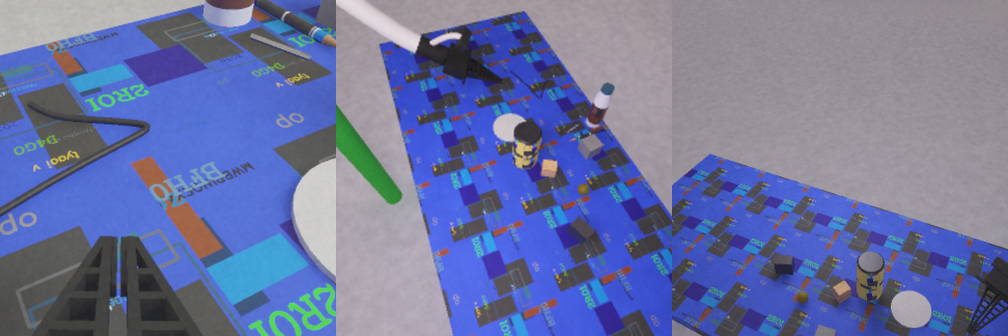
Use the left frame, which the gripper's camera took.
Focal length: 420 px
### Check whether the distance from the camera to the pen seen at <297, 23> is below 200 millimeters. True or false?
false

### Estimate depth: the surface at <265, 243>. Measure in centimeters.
20.8

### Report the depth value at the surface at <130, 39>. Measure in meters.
0.346

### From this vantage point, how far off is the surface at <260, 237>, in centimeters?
21.0

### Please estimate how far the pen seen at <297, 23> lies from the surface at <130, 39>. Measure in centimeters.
13.9

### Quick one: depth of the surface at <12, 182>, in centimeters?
22.7

